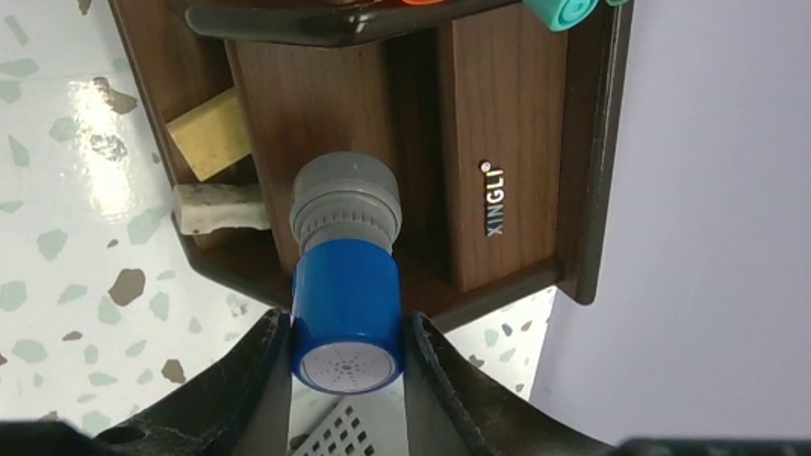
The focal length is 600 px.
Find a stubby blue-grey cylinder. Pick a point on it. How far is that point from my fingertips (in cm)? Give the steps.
Where the fingertips would meet: pixel (346, 320), depth ≈ 14.9 cm
Stubby blue-grey cylinder: pixel (345, 217), depth ≈ 15.2 cm
Ahead = object depth − fingertip depth = 15.2 − 14.9 = 0.3 cm
Right of the fingertips ≈ 0.0 cm
Down from the fingertips ≈ -2.6 cm
Straight-line distance = √(ahead² + right² + down²) = √(0.3² + 0.0² + (-2.6)²) = 2.6 cm
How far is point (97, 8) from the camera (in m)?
0.227
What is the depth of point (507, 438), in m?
0.073
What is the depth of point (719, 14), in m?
0.317
